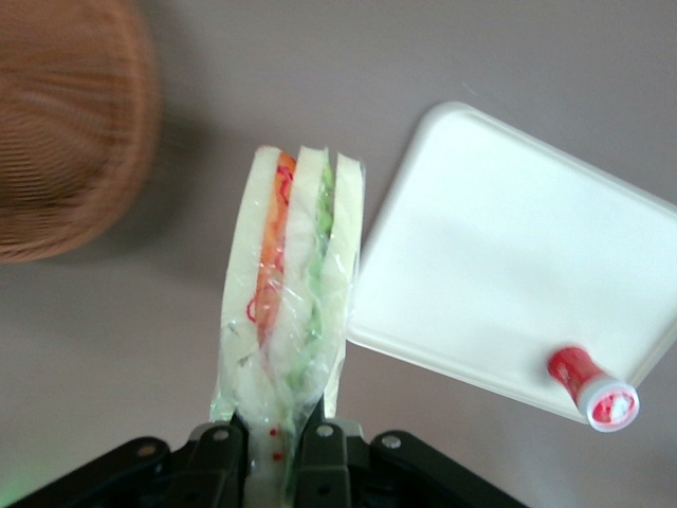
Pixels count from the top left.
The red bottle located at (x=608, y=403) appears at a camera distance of 41.5 cm.
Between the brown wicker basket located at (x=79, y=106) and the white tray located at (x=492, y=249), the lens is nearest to the brown wicker basket.
